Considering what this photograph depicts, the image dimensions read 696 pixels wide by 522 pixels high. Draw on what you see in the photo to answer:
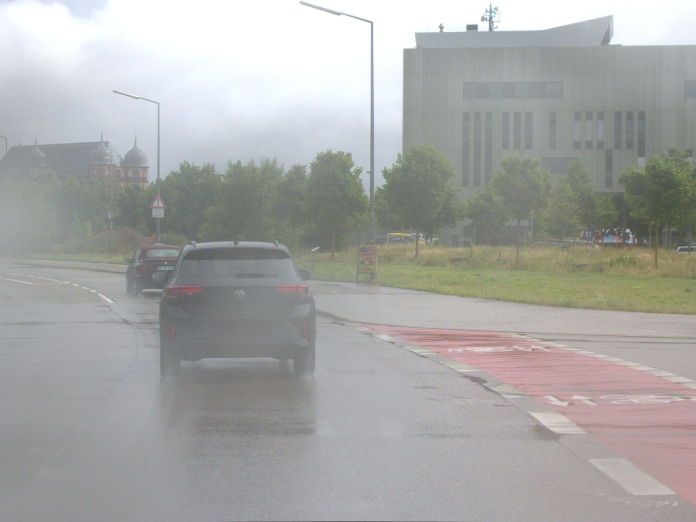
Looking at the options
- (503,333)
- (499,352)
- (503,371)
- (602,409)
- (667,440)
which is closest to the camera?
(667,440)

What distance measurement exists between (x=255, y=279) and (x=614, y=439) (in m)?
5.51

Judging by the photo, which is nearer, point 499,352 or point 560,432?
point 560,432

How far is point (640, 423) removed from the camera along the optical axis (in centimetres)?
1249

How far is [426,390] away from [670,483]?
20.6 ft

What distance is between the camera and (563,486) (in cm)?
924

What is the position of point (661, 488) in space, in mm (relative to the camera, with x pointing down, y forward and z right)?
(1385, 9146, 1920)

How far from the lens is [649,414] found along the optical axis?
1301cm

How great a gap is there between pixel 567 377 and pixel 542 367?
1.91 meters

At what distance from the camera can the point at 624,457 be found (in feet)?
34.4

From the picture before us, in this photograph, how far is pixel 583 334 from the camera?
79.7ft

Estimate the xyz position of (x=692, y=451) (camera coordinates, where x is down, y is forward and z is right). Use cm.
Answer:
(138, 1087, 251)

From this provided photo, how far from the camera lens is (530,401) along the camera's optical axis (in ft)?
47.4

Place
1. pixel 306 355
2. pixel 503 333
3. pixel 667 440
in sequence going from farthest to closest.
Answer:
pixel 503 333, pixel 306 355, pixel 667 440

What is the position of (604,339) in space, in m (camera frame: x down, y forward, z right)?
(1.22, 23.41, 4.02)

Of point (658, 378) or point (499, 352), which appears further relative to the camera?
point (499, 352)

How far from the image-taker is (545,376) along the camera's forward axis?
55.0 feet

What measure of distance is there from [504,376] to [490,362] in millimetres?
2178

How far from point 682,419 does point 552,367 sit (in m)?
5.29

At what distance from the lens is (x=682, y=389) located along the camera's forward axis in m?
15.2

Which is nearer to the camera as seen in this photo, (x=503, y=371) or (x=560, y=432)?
(x=560, y=432)

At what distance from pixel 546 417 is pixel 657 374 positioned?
14.4 feet

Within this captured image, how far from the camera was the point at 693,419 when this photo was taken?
1258 centimetres
